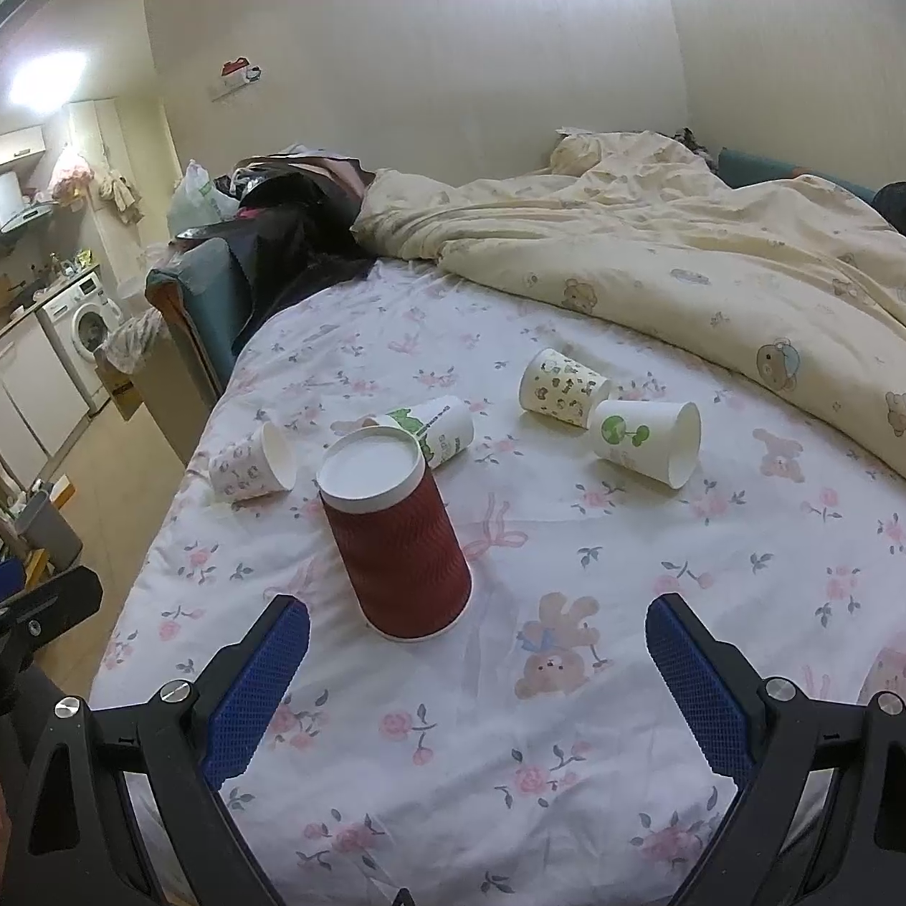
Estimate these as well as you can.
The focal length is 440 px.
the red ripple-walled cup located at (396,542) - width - 2.6 in
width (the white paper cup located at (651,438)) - 2.3 in
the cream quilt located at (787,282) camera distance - 18.0 in
